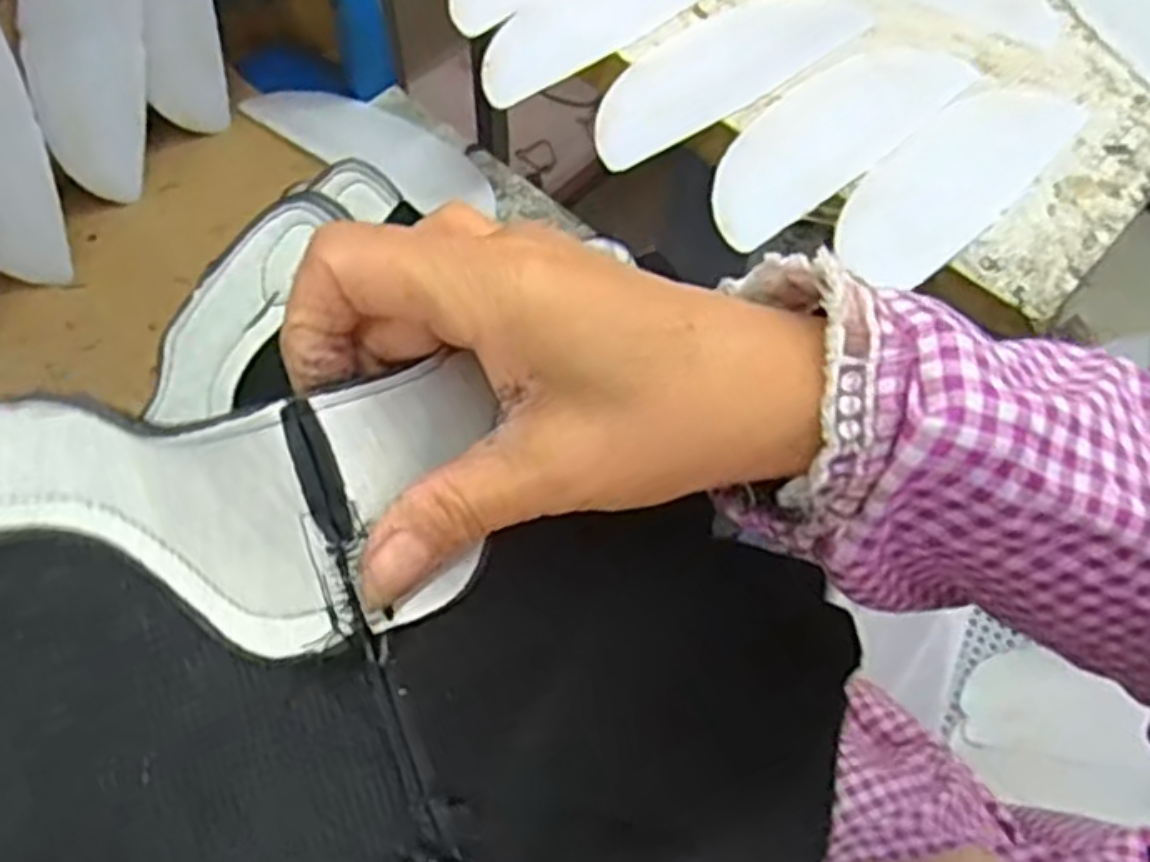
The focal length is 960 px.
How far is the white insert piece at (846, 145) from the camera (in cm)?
54.6
